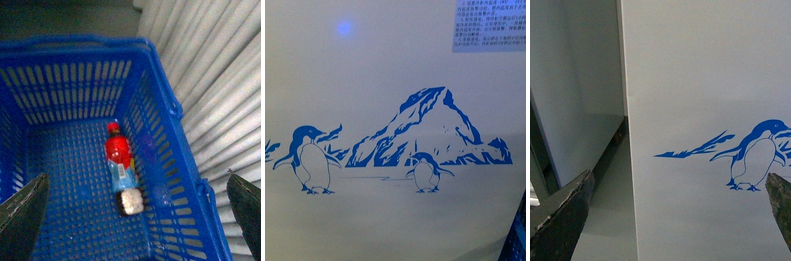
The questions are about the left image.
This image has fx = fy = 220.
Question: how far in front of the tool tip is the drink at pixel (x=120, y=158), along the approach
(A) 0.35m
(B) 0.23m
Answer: (A) 0.35m

